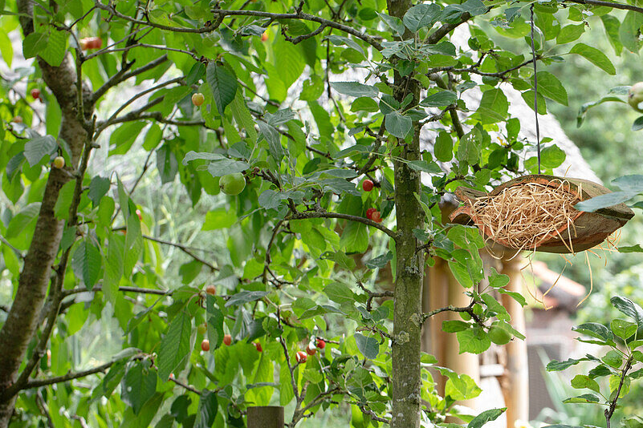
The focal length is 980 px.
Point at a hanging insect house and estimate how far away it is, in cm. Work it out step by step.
Position in the image: (539, 207)
Endpoints: (456, 190), (621, 225)
Apparent size = sqrt((621 - 456)^2 + (225 - 190)^2) = 169 px
Actual size ≈ 24.7 cm
Distance from the camera = focal length * actual size / apparent size = 980 * 24.7 / 169 = 143.2 cm
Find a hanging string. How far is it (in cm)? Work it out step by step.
Position in the image: (535, 83)
Endpoints: (531, 6), (538, 175)
Apparent size = sqrt((538 - 531)^2 + (175 - 6)^2) = 169 px
Actual size ≈ 24.2 cm
Distance from the camera = focal length * actual size / apparent size = 980 * 24.2 / 169 = 140.3 cm
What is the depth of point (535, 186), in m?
1.422
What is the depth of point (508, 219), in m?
1.429
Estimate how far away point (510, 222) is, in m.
1.432
